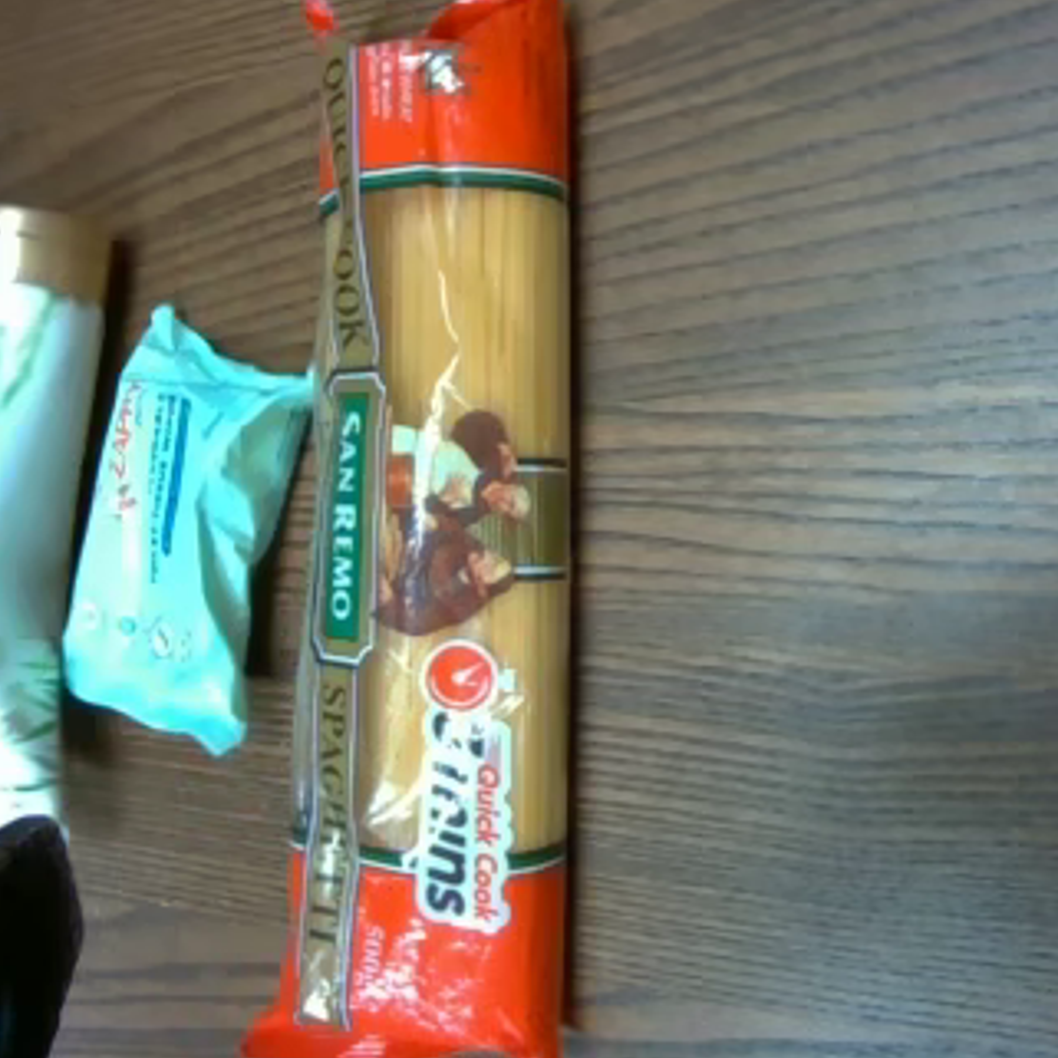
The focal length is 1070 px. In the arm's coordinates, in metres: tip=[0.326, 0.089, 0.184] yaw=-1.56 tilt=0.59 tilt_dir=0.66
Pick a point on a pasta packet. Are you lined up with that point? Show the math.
Pasta packet: pixel (433, 670)
Spot straight below the gripper: (873, 644)
Error right in the picture ≈ -0.108 m
Error up in the picture ≈ -0.008 m
Picture right, in the arm's axes = (cos(yaw), sin(yaw)) = (cos(-1.56), sin(-1.56)) = (0.011, -1.000)
Picture up, in the arm's axes = (-sin(yaw), cos(yaw)) = (1.000, 0.011)
Move = error right × picture right + error up × picture up = -0.108 × (0.011, -1.000) + (-0.008) × (1.000, 0.011) = (-0.009, 0.108) m
Target = tip + move = (0.326, 0.089) + (-0.009, 0.108) = (0.317, 0.197) m
Length of the move = √((-0.009)² + 0.108²) = 0.108 m
Lined up (within 0.02 m)? 0.108 ≥ 0.02, so no
